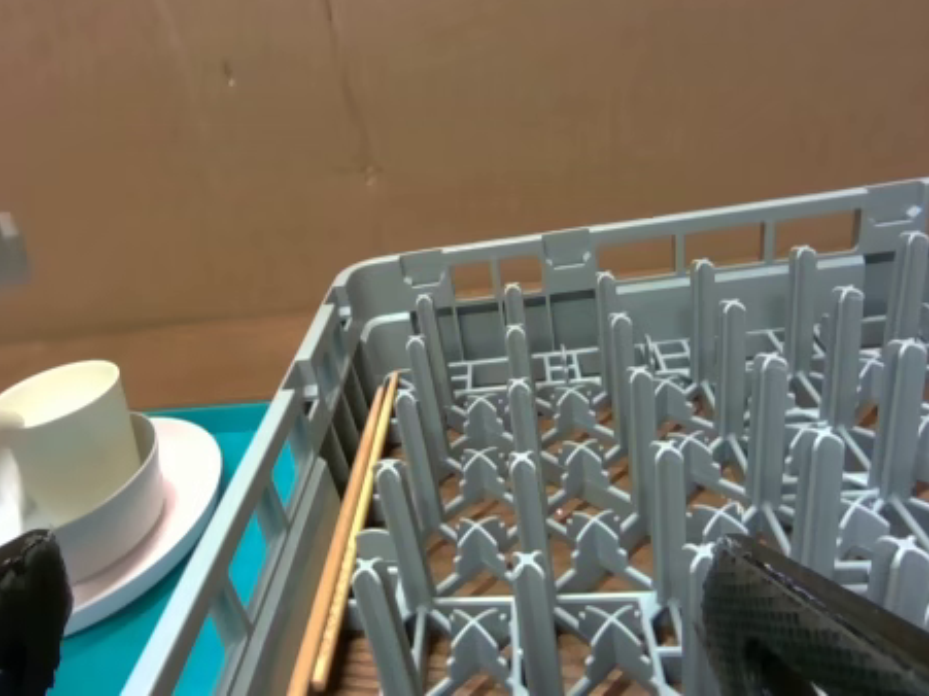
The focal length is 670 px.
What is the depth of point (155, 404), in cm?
56.3
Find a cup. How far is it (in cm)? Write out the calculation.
Pixel: (56, 416)
Endpoints: (19, 469), (124, 401)
Span in pixels = sqrt((124 - 19)**2 + (469 - 401)**2) = 125 px
True span ~ 6.6 cm
Depth = focal length * true span / span in pixels = 670 * 6.6 / 125 = 35.4 cm
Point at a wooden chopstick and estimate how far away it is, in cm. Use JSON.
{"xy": [345, 522], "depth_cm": 33.6}
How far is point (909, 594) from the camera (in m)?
0.186
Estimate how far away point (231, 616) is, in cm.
23.5
